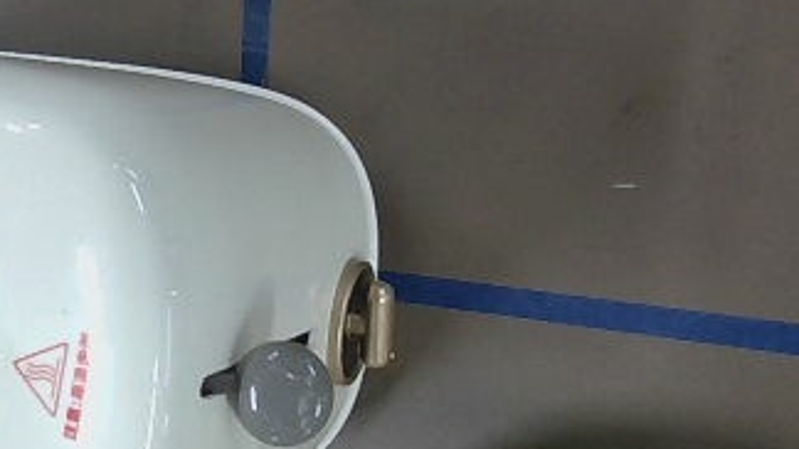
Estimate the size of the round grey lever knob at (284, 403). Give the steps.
Actual span ≈ 2.4 cm
Endpoints: (284, 341), (284, 445)
Span in pixels = 445 - 341 = 104 px
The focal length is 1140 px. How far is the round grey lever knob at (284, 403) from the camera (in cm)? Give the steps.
Distance from the camera = focal length · actual span / span in pixels = 1140 · 2.4 / 104 = 26.3 cm
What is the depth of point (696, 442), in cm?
37.2
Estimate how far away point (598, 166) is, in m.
0.365
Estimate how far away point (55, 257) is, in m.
0.250
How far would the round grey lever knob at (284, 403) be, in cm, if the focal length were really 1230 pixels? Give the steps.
Distance from the camera = focal length · actual span / span in pixels = 1230 · 2.4 / 104 = 28.4 cm
